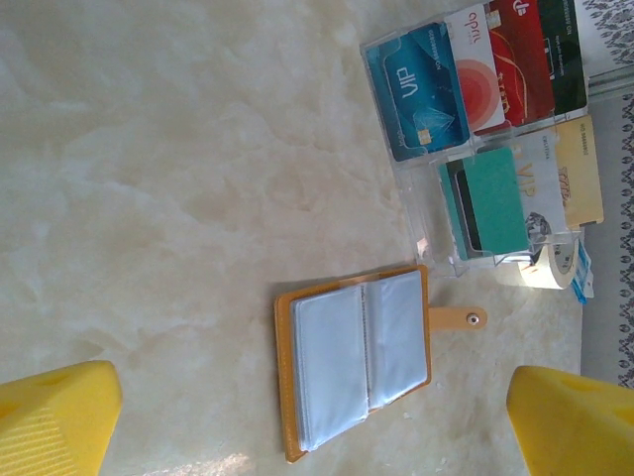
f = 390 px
What's the spacing between the jaw tips and the card holder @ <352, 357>?
A: 18 centimetres B: 11 centimetres C: 31 centimetres D: 6 centimetres
A

My fingers vs the tan-yellow card @ <579, 169>: how far apart, left to right?
A: 21 centimetres to the left B: 21 centimetres to the right
B

How far forward, along the gripper's axis, is the tan-yellow card @ <579, 169> from the tips of the jaws?
A: 42 centimetres B: 7 centimetres C: 24 centimetres D: 13 centimetres
C

Is the blue card @ <421, 89> still farther away than 10 centimetres along the line the tool tip is pointing?
A: Yes B: No
A

to reach the blue card @ <421, 89> do the jaws go right?
A: No B: Yes
B

